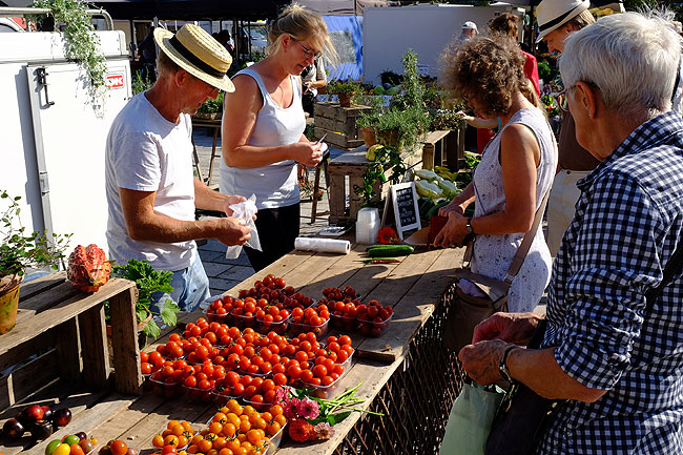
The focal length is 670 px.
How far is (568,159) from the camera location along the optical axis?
13.9 feet

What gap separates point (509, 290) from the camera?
117 inches

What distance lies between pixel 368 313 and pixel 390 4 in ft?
58.2

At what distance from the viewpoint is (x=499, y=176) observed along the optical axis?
2883 mm

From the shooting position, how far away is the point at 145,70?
15.4m

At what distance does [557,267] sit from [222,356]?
125cm

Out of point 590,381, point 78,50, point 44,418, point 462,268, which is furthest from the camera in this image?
point 78,50

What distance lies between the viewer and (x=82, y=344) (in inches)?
87.0

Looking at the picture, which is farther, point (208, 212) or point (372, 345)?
point (208, 212)

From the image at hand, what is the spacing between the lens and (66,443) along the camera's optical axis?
1821mm

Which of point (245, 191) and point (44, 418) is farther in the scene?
point (245, 191)

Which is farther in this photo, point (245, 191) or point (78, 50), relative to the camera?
point (78, 50)

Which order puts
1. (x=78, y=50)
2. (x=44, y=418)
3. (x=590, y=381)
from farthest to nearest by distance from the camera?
1. (x=78, y=50)
2. (x=44, y=418)
3. (x=590, y=381)

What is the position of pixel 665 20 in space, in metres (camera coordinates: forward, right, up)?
(1.69, 0.82, 0.53)

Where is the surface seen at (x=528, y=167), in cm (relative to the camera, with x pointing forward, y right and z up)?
(269, 75, 24)

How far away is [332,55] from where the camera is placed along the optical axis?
3.74m

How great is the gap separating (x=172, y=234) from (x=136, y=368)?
0.75 m

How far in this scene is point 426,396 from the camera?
3.36 metres

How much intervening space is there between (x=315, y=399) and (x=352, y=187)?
2589mm

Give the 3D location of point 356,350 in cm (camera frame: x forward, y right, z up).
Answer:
(259, 6, -48)

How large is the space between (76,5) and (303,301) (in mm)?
4557

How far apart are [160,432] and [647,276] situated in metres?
1.44

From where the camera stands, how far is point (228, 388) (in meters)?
2.16
